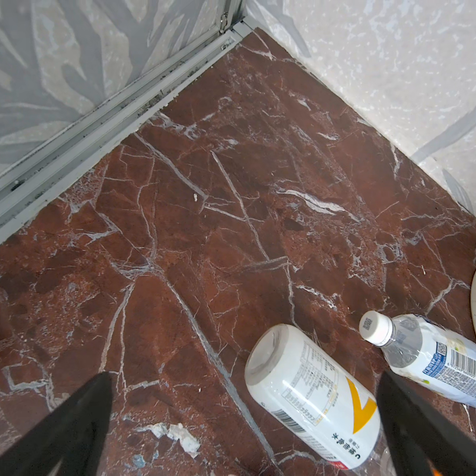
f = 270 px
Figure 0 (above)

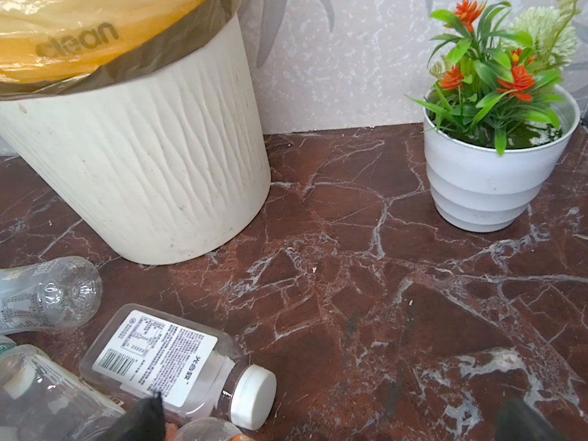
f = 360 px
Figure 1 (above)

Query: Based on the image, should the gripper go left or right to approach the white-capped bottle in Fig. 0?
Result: Right
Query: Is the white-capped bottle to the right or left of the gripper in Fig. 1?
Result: Left
